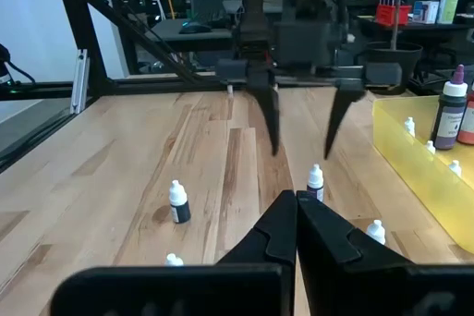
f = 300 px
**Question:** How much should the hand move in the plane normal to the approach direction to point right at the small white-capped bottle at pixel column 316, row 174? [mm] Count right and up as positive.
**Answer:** [+45, -85]

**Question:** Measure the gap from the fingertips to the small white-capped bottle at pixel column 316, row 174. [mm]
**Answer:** 228

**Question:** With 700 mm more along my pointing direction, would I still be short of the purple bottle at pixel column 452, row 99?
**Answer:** nope

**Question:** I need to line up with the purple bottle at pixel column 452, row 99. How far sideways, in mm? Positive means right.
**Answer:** +247

